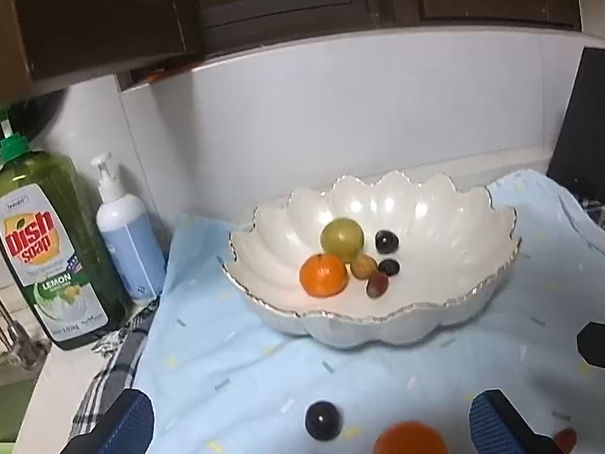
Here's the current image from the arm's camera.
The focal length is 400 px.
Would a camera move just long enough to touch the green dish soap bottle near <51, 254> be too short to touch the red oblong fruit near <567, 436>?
No

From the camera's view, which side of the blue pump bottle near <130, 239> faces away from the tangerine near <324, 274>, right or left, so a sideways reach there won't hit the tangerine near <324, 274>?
Left

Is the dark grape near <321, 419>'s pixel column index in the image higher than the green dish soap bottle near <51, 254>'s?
Yes

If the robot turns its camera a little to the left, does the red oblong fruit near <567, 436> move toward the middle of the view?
No

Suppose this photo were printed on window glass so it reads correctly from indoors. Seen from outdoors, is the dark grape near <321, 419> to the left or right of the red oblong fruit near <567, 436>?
Right

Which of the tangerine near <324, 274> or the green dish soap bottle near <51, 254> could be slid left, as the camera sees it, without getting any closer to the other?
The green dish soap bottle

